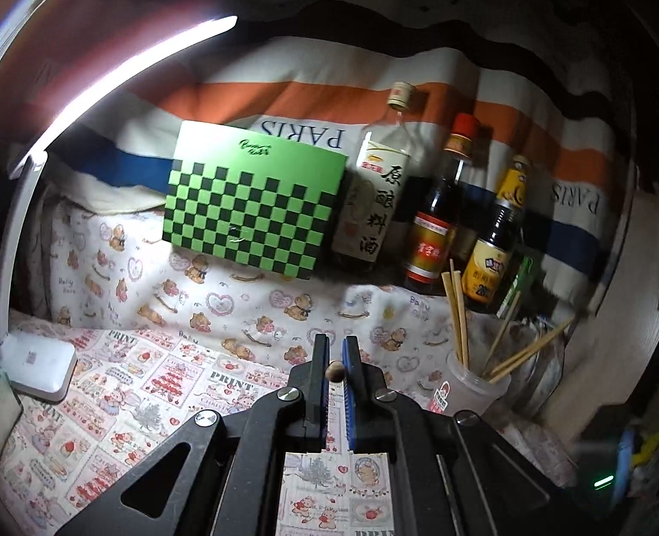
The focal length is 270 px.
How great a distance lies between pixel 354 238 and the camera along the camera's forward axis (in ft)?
1.030

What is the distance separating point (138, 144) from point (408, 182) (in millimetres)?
358

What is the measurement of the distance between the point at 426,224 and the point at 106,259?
43.6cm

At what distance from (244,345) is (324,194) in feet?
0.708

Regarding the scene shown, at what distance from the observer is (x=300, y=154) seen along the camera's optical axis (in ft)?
0.745

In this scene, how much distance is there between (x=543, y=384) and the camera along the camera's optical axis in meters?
0.375

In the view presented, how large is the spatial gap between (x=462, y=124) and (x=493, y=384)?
1.085ft

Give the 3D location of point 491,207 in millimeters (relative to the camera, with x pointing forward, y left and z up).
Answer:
(322, -232, 88)

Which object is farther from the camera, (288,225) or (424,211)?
(424,211)

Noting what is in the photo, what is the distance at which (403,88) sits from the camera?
260 mm

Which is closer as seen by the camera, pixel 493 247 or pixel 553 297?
pixel 493 247

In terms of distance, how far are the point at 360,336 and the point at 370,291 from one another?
6.3cm

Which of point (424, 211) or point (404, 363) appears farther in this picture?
point (404, 363)

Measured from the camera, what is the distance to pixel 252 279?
0.954 feet

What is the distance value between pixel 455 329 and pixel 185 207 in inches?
12.79

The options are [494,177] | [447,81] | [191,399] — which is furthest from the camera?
[494,177]

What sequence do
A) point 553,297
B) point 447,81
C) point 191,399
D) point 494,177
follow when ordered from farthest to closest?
point 553,297 → point 494,177 → point 447,81 → point 191,399

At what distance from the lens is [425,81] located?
279 mm

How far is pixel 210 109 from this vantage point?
267 millimetres

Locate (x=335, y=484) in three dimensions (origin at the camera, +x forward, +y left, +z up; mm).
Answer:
(188, -5, -204)

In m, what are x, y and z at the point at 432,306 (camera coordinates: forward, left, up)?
(0.321, -0.133, -0.049)

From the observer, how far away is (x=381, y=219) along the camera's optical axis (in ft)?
1.004

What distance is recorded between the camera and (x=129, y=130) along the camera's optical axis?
22.9cm
